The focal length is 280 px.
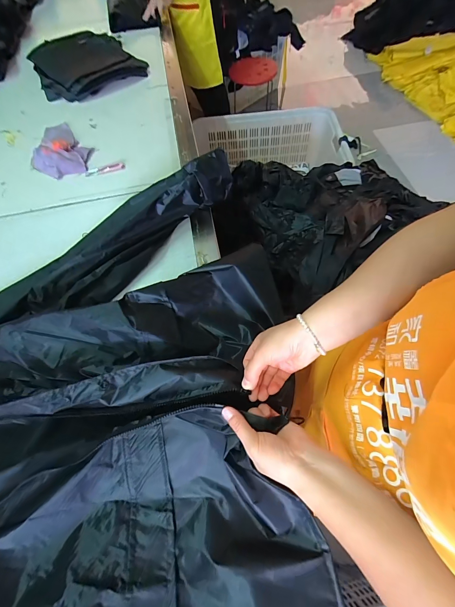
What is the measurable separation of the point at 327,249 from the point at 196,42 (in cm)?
130.4

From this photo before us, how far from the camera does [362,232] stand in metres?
0.85

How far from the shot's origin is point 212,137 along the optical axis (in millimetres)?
1600

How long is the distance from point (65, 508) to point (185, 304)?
327 mm

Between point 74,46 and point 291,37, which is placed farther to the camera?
point 291,37

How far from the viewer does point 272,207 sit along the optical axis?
1042 mm

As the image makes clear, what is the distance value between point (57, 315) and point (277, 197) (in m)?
0.86

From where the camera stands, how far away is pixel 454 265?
27.3cm

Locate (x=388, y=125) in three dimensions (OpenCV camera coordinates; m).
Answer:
(1.154, -1.275, 2.011)

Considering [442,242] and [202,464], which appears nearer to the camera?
[442,242]

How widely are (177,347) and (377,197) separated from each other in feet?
2.91

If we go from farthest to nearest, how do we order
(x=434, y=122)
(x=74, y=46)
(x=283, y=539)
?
(x=434, y=122)
(x=74, y=46)
(x=283, y=539)

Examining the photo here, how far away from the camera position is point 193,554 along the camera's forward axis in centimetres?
35.0

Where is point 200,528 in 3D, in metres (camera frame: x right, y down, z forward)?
(-0.036, 0.295, 0.367)

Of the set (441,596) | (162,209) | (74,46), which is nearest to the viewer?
(441,596)

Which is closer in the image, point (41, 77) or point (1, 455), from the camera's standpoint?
point (1, 455)

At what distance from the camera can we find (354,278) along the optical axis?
1.079ft

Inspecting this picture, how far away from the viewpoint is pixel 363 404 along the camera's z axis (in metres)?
0.32

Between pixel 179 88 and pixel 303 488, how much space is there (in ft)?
3.56

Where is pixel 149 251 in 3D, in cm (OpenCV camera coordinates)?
(-16.2, -10.8, 58.4)

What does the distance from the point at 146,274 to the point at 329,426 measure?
1.385 ft

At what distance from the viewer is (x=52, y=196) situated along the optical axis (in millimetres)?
701

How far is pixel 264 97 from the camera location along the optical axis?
2.09 m
